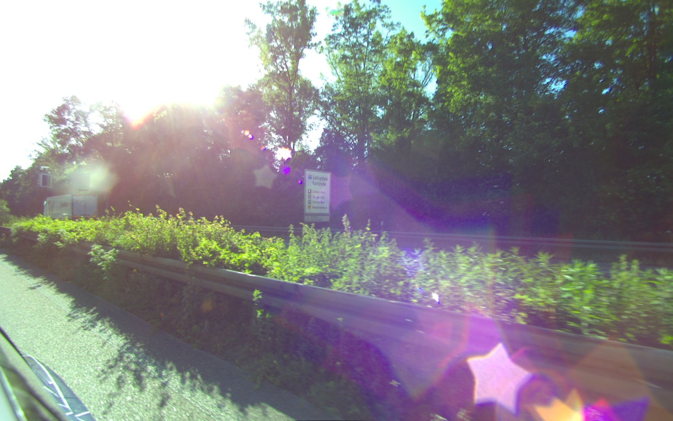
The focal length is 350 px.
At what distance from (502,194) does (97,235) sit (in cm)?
1779

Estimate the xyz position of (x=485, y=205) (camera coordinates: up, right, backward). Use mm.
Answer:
(184, 8190, -18521)

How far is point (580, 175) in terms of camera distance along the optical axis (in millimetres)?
15942

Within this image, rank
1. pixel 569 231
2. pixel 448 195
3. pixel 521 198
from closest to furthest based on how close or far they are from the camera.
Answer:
pixel 569 231 → pixel 521 198 → pixel 448 195

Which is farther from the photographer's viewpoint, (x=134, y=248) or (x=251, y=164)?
(x=251, y=164)

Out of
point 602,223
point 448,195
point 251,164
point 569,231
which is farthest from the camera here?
point 251,164

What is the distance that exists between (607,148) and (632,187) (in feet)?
6.36

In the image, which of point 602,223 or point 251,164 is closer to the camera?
point 602,223

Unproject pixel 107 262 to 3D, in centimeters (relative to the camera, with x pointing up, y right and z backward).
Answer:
(-150, -643, -1004)

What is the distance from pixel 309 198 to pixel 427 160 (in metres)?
8.21

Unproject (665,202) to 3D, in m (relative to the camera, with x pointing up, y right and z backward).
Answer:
(0.27, 13.25, -13.85)

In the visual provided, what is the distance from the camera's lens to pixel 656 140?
14750 millimetres

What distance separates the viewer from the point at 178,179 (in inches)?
1560

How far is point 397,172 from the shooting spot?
22532mm

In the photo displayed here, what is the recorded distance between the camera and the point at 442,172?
67.9 feet

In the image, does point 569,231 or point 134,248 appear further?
point 569,231

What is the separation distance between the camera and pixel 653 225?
14.3m

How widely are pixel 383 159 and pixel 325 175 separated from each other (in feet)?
14.2

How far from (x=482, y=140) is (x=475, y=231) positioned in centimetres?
611

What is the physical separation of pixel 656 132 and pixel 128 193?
59.9 meters

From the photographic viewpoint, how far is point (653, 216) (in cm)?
1434

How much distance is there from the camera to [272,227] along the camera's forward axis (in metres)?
29.4

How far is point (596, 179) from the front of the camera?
15443 mm
